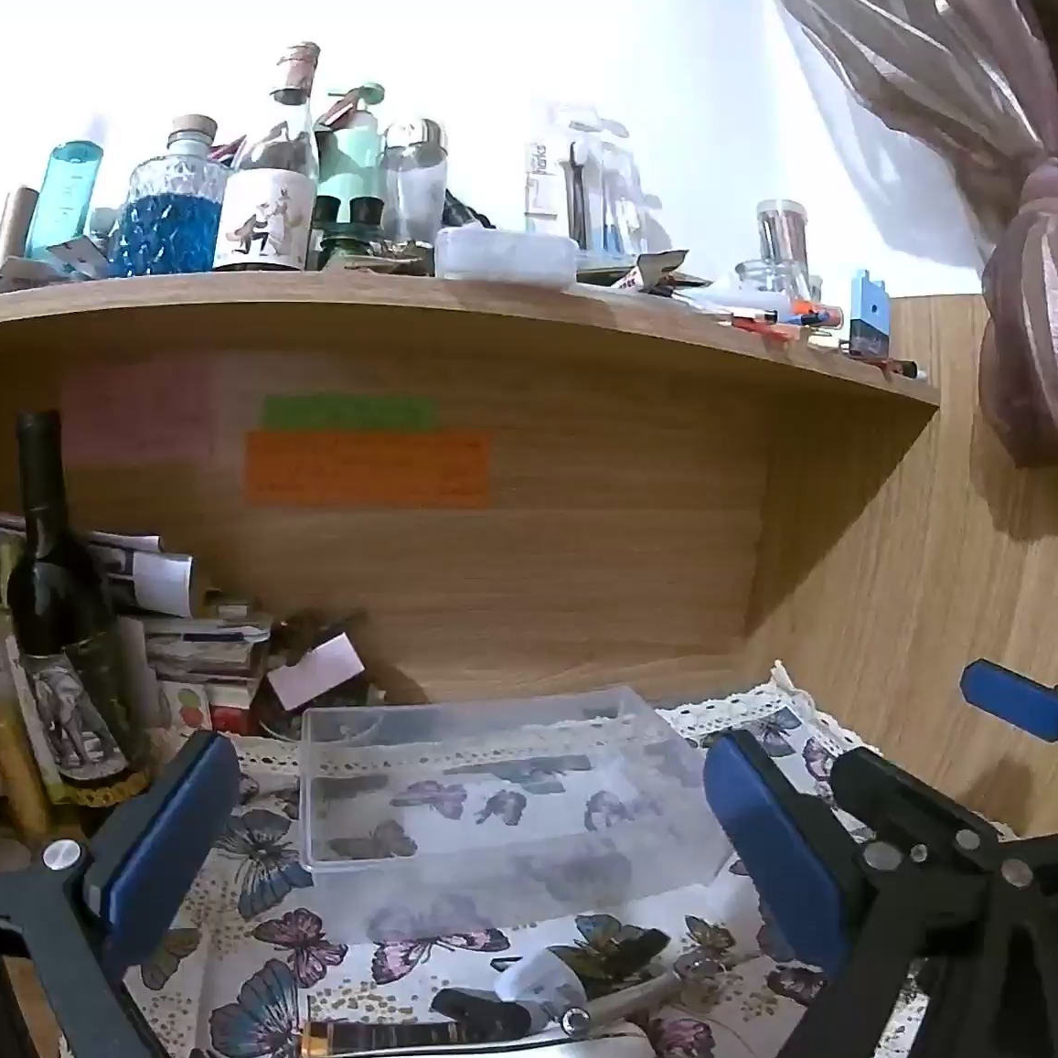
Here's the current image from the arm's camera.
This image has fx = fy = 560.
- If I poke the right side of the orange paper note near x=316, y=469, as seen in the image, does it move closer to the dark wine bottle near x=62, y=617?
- Yes.
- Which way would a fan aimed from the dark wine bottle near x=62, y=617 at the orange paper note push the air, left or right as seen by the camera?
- Right.
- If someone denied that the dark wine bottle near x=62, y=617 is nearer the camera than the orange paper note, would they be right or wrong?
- Wrong.
